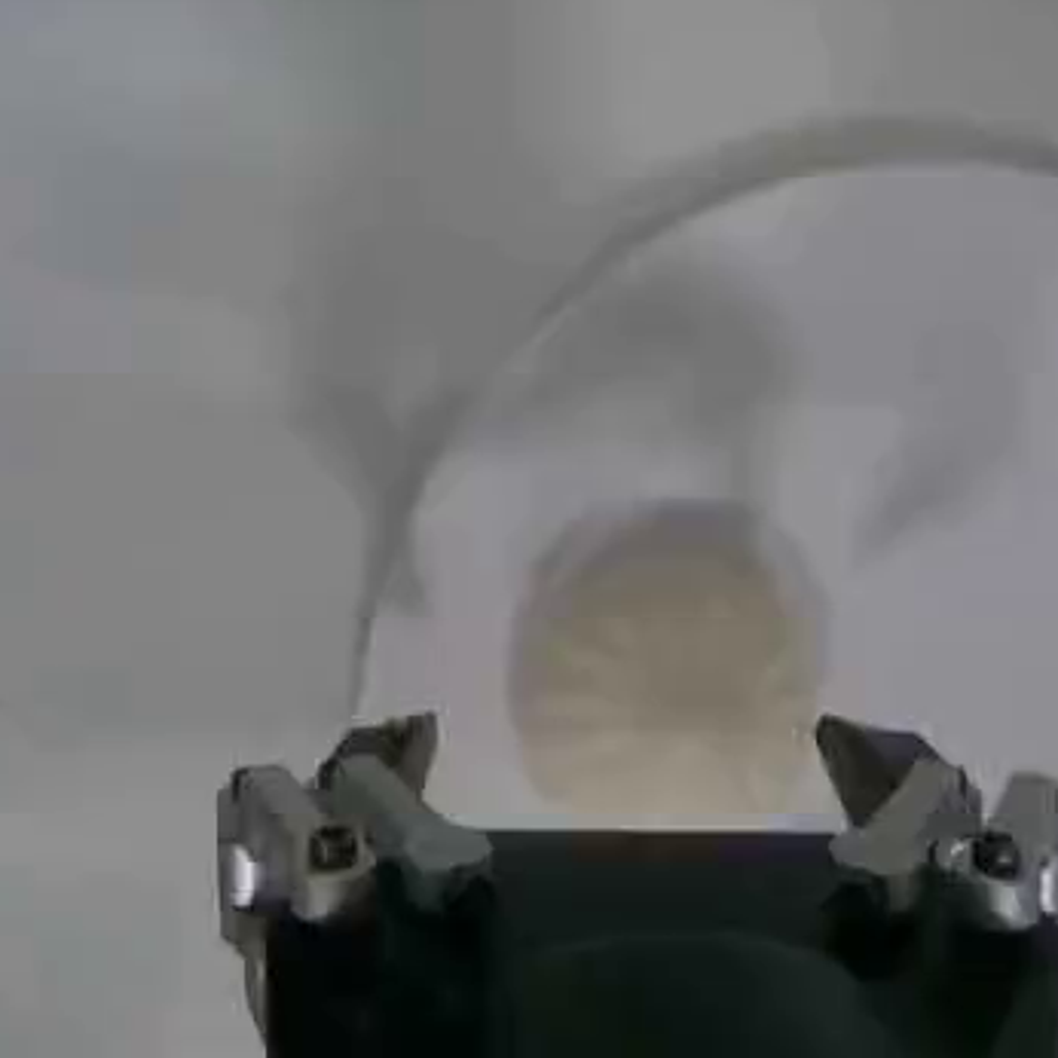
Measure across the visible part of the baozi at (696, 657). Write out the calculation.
Real size ~ 8.4 cm
Edge pixels: (515, 657), (811, 657)
Size in pixels = 811 - 515 = 296 px
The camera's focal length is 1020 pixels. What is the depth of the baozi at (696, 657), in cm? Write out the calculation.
Depth = focal length * real size / size in pixels = 1020 * 8.4 / 296 = 28.9 cm
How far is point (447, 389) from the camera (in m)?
0.289
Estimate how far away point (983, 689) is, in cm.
29.5
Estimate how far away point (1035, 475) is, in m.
0.295
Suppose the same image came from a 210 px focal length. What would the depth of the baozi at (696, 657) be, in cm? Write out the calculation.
Depth = focal length * real size / size in pixels = 210 * 8.4 / 296 = 6.0 cm
